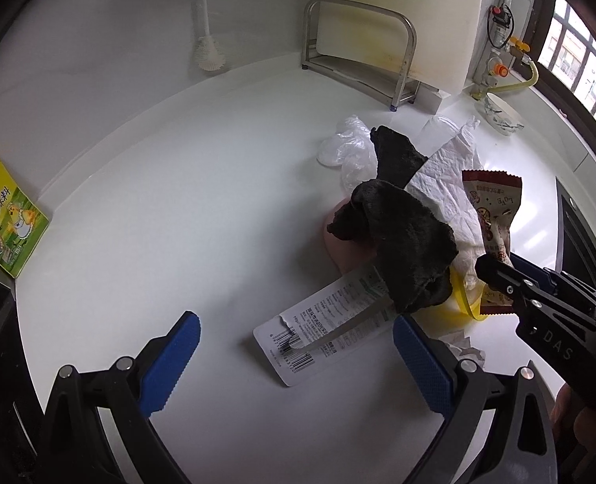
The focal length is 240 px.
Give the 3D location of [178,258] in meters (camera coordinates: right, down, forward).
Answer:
(-0.108, 0.015, 0.198)

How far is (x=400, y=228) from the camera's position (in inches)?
5.69

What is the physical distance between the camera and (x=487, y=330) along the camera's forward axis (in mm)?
171

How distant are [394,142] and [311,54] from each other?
14.17 inches

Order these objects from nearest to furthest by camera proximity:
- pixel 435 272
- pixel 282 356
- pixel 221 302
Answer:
pixel 435 272, pixel 282 356, pixel 221 302

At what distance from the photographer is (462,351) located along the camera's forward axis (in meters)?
0.135

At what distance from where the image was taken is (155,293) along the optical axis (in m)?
0.182

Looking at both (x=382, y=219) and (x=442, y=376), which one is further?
(x=382, y=219)

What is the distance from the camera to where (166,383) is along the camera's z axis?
0.227 feet

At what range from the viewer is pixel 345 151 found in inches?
8.53

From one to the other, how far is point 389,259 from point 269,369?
11.6cm

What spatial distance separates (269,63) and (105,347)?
1.575ft

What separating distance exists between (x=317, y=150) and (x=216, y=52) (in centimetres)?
23.0

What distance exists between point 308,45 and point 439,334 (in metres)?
0.502

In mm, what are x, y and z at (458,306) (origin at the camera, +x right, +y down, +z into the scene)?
(151, 59, 183)

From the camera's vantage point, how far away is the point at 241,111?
0.308m

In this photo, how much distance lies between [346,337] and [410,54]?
0.360m

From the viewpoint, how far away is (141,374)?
6.0 centimetres

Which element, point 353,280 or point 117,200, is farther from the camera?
point 117,200

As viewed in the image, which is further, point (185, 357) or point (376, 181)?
point (376, 181)

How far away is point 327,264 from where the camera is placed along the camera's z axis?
20.1 cm

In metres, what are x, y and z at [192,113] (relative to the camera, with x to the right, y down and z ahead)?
(-0.164, -0.200, 0.310)

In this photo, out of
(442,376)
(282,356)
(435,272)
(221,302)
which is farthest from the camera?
(221,302)
